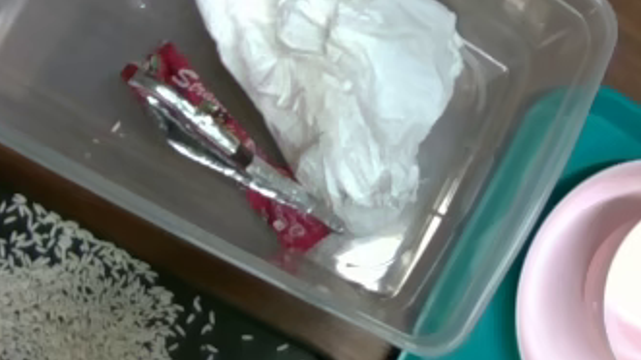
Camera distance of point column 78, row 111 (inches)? Depth: 14.0 inches.
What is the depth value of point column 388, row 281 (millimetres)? About 366 millimetres.
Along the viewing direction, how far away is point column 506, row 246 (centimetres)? It's roughly 26.8 centimetres from the lens.
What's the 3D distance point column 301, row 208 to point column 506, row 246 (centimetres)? I get 11.1 centimetres.
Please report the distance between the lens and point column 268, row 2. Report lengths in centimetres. 32.8 centimetres, roughly.
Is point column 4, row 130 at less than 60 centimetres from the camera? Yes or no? Yes.
